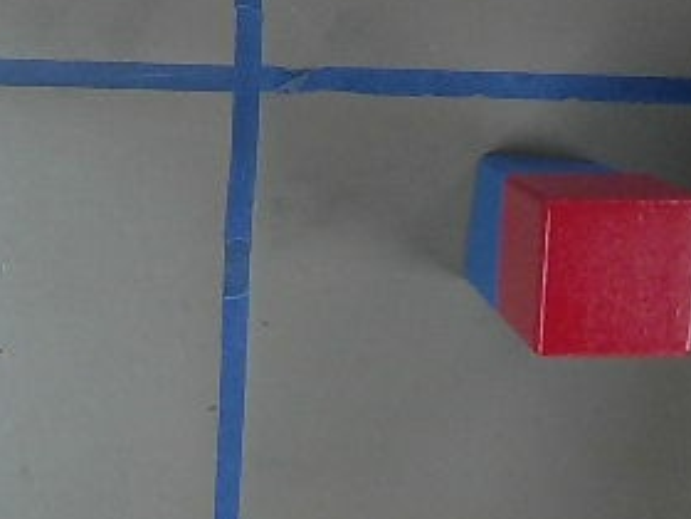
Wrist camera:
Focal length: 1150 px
The point at (240, 97) sits 0.433m from the camera.
Looking through the camera, the blue block at (487, 223) is about 0.431m away.
The camera is separated from the red block at (605, 268) by 0.361m.
Relative to the camera, the point at (447, 72) sits at a depth of 0.442m.
The scene depth at the point at (465, 451) is 0.477m.
